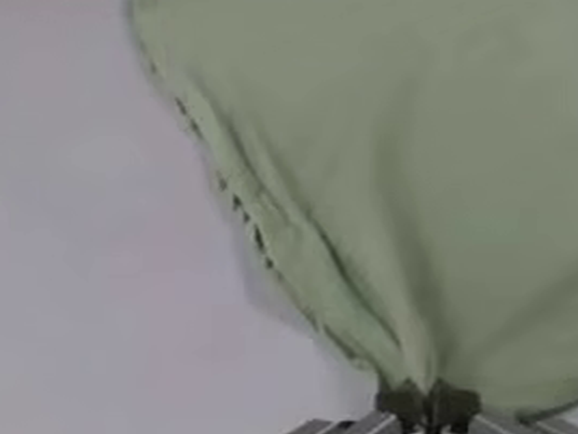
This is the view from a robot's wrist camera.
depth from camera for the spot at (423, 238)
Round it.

28 centimeters

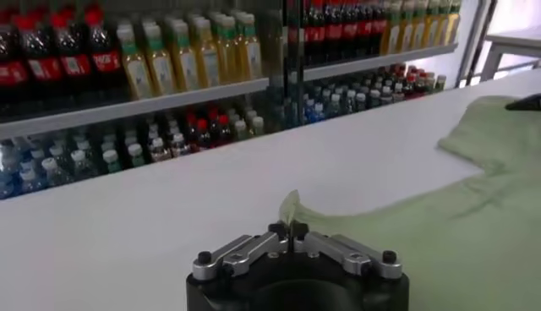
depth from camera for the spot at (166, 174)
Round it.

37 centimeters

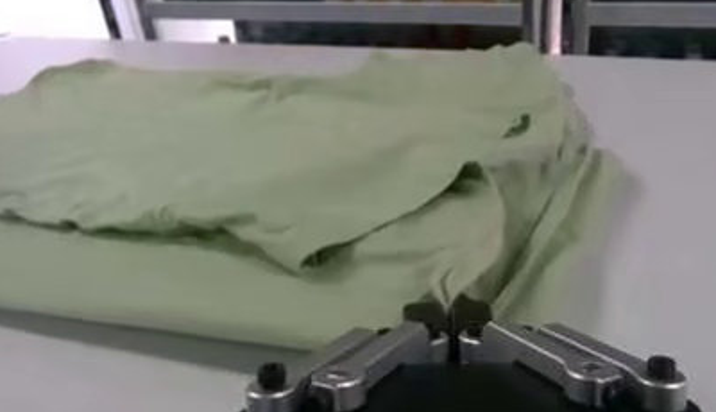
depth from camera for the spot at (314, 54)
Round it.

64 centimeters

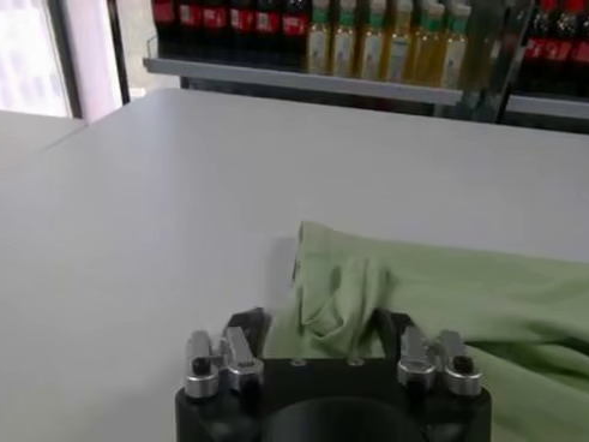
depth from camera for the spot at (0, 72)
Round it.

185 centimeters

